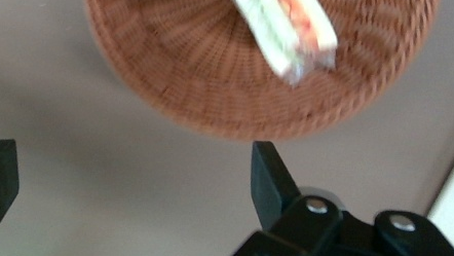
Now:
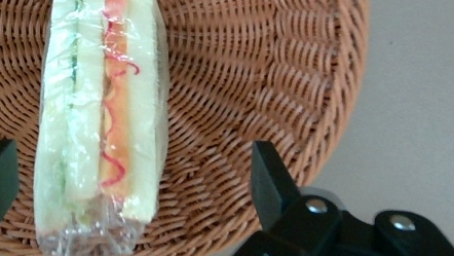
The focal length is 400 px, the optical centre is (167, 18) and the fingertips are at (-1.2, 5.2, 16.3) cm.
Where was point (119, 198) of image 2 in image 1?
[314, 39]
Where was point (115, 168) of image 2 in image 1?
[304, 26]
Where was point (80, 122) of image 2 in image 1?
[272, 13]
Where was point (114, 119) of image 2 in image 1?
[290, 3]
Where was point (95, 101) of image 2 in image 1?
out of view
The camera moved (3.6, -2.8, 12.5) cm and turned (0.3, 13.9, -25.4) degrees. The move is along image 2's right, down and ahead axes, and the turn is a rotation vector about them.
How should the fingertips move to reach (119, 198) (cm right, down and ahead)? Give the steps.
Same point in image 1: (314, 39)
Lens distortion: small
Without the rotation = (314, 39) rotated by (-0.3, -13.9, 25.4) degrees = (192, 77)
Parallax in y = 77 - 198 = -121 px
Pixels from centre = 77 - 18 = 59 px
Depth = (focal length · move down - pixels from centre · move ahead) / parallax = (400 · (-2.8) - 59 · 12.5) / (-121) = (-1120 - 737.5) / (-121) = -1857.5 / (-121) = 15.4 cm
Right of the camera = (x - centre x) · depth / focal length = (119 - 167) · 15.4 / 400 = -1.8 cm
Down from the camera = (y - centre y) · depth / focal length = (198 - 18) · 15.4 / 400 = 6.9 cm
From the fingertips = (right, down, depth) - fingertips = (-1.8, 6.9, 15.4) - (-1.2, 5.2, 16.3) = (-0.6, 1.7, -0.9) cm
Between the fingers? maybe
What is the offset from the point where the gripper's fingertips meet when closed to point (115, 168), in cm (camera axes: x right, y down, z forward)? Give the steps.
Same point in image 1: (304, 26)
Lens distortion: small
Without the rotation = (304, 26) rotated by (-0.3, -13.9, 25.4) degrees = (189, 62)
Parallax in y = 62 - 168 = -106 px
Pixels from centre = 62 - 18 = 44 px
Depth = (focal length · move down - pixels from centre · move ahead) / parallax = (400 · (-2.8) - 44 · 12.5) / (-106) = (-1120 - 550) / (-106) = -1670 / (-106) = 15.8 cm
Right of the camera = (x - centre x) · depth / focal length = (115 - 167) · 15.8 / 400 = -2.1 cm
Down from the camera = (y - centre y) · depth / focal length = (168 - 18) · 15.8 / 400 = 5.9 cm
From the fingertips = (right, down, depth) - fingertips = (-2.1, 5.9, 15.8) - (-1.2, 5.2, 16.3) = (-0.9, 0.7, -0.5) cm
Between the fingers? yes
